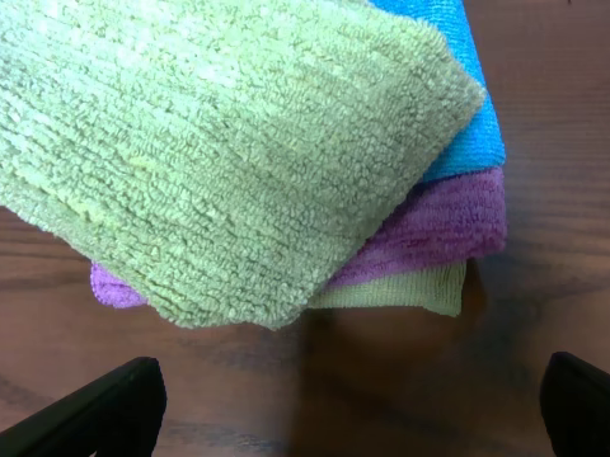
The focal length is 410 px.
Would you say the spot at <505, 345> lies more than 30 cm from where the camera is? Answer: No
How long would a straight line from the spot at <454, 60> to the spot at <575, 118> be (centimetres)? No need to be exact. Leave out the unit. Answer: 14
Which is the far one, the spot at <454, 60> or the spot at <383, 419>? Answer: spot at <383, 419>
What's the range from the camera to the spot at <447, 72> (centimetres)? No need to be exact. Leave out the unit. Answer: 11
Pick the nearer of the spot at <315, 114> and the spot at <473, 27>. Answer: spot at <315, 114>
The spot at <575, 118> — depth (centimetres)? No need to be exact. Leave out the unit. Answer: 21
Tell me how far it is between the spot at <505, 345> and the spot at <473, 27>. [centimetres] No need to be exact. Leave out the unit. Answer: 19
